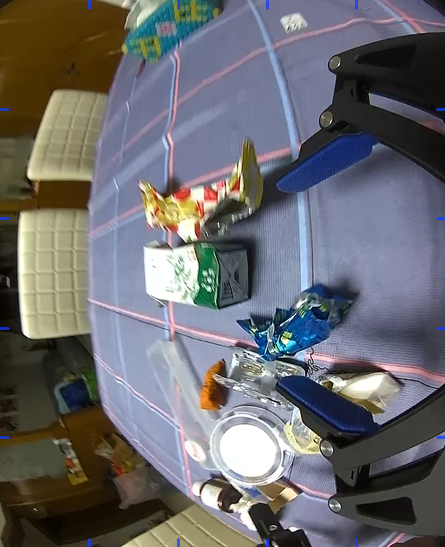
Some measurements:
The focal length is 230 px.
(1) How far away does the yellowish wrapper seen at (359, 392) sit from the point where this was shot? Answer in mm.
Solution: Approximately 114mm
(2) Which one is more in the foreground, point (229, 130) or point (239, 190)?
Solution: Point (239, 190)
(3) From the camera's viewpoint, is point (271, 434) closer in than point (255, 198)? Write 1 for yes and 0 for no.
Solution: 0
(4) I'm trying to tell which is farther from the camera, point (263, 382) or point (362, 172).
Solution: Point (263, 382)
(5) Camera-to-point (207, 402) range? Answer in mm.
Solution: Approximately 199mm
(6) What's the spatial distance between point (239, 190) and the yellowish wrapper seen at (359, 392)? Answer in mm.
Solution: Approximately 145mm
